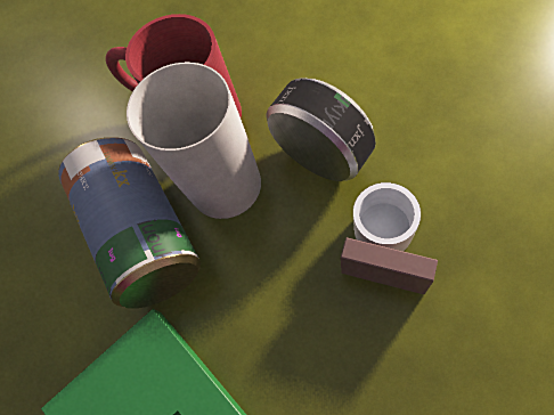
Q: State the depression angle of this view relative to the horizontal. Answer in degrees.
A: 65
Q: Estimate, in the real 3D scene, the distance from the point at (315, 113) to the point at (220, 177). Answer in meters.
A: 0.08
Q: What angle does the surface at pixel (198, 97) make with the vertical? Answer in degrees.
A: 1
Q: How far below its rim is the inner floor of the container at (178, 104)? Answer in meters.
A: 0.11
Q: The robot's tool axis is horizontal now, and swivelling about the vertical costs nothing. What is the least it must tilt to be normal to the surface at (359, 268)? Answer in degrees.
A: 0
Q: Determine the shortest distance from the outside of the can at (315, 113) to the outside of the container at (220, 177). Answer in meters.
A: 0.02
